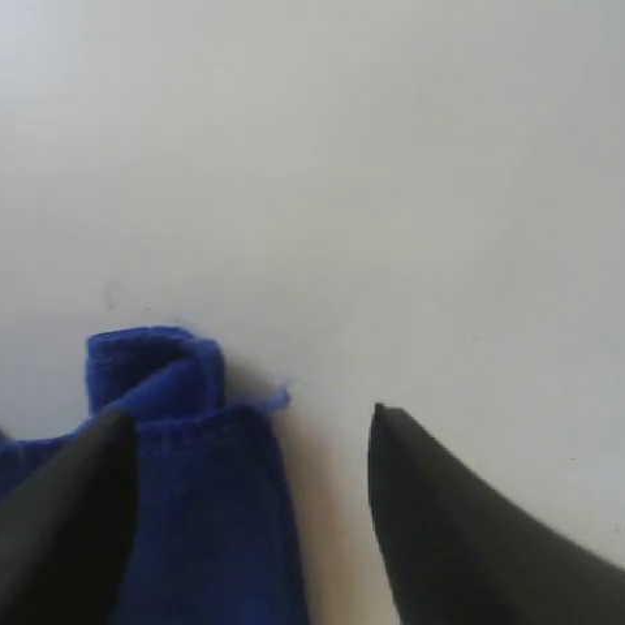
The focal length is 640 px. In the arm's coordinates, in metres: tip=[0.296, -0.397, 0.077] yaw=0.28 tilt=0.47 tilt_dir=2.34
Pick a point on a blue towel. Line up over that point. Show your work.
Blue towel: at (190, 527)
Going straight down, the gripper lands at: (291, 416)
Gap right in the image ≈ -0.021 m
Gap up in the image ≈ -0.024 m
Image right, in the arm's axes = (cos(yaw), sin(yaw)) = (cos(0.28), sin(0.28)) = (0.961, 0.276)
Image up, in the arm's axes = (-sin(yaw), cos(yaw)) = (-0.276, 0.961)
Move = gap right × image right + gap up × image up = -0.021 × (0.961, 0.276) + (-0.024) × (-0.276, 0.961) = (-0.014, -0.029) m
Goal = tip + move = (0.296, -0.397) + (-0.014, -0.029) = (0.282, -0.426) m
Distance to move = √((-0.014)² + (-0.029)²) = 0.032 m
Lined up to begin with (within 0.02 m)? 0.032 ≥ 0.02, so no
